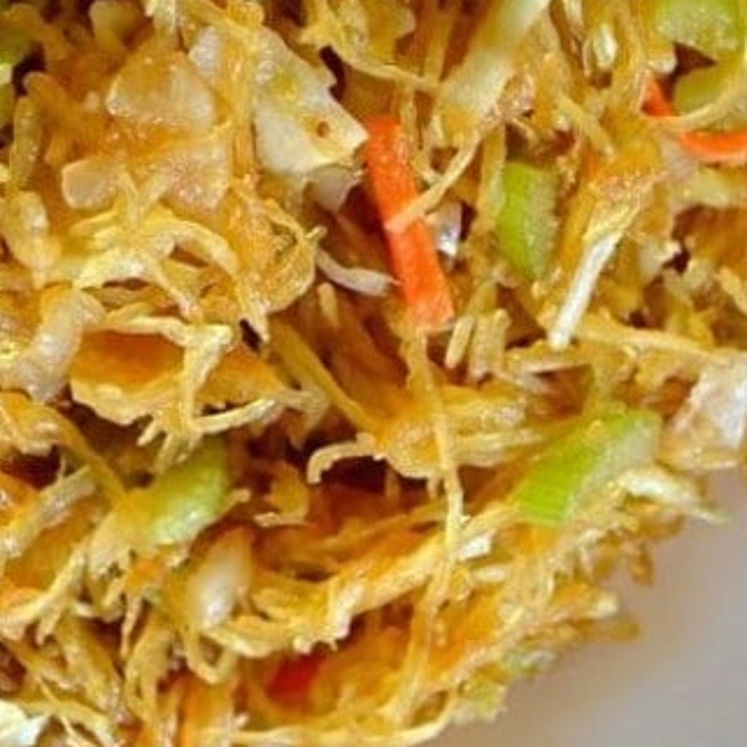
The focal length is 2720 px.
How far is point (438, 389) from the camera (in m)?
0.278
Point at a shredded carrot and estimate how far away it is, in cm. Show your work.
Position in the image: (403, 224)
Endpoints: (375, 117), (436, 326)
Size in pixels = √((436 - 375)² + (326 - 117)²) = 218 px
Real size ≈ 2.2 cm
Distance = focal length × real size / size in pixels = 2720 × 2.2 / 218 = 27.4 cm
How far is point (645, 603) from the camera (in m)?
0.302
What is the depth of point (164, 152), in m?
0.260
